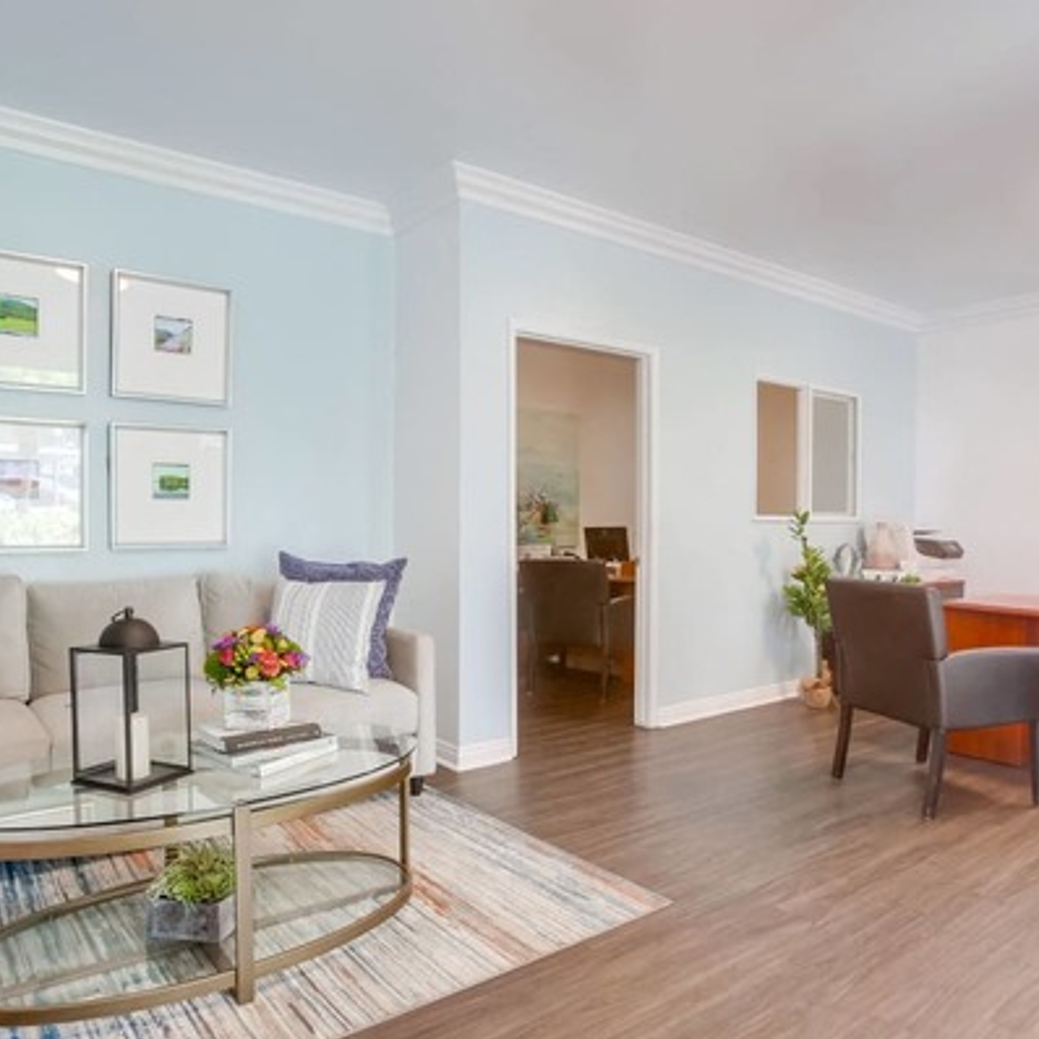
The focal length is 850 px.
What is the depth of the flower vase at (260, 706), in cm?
258.8
